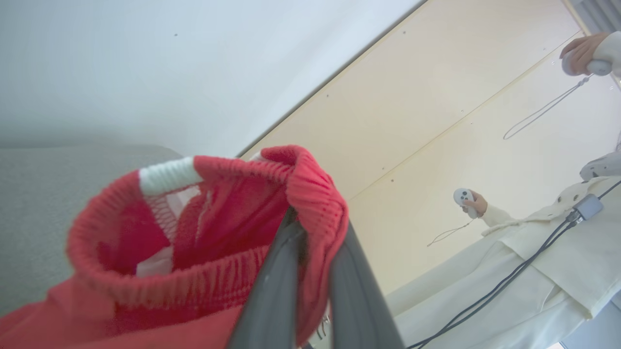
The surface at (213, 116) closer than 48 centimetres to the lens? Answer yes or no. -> no
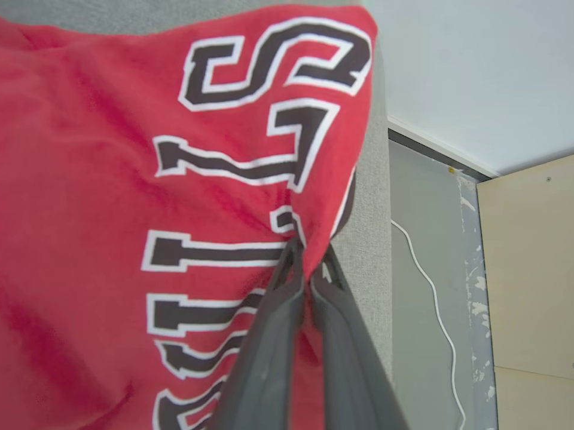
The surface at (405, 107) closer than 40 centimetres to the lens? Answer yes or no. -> no
